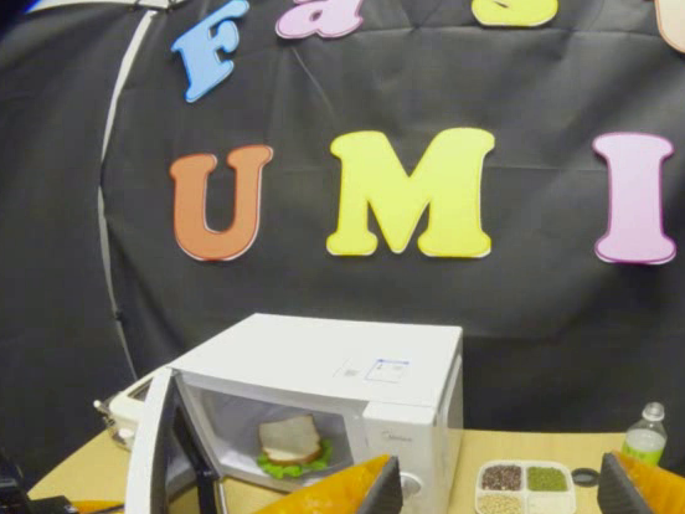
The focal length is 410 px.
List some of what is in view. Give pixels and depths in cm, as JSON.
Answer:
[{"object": "microwave", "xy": [333, 396], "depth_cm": 44.4}]

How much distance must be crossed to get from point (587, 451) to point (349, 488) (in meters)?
0.663

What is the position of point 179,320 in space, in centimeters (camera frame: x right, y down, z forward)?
(-50.1, 18.7, 110.4)

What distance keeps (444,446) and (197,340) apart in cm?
84.5

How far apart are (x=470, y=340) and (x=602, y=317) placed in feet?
0.918

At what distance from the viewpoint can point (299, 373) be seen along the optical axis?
517 mm

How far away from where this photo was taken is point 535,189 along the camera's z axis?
70.7cm

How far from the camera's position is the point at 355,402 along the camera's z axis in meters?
0.433

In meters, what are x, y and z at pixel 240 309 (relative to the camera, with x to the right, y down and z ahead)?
(-0.270, 0.141, 0.997)

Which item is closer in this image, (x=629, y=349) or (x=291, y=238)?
(x=629, y=349)

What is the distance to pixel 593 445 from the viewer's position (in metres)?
0.536

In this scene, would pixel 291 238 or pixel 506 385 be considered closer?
pixel 506 385

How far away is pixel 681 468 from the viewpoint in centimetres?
55.3

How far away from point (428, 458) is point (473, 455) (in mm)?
287

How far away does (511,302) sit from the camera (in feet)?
2.385

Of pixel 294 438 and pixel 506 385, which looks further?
pixel 506 385

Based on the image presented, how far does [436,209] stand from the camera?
2.619 ft

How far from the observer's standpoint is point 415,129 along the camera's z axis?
813 mm
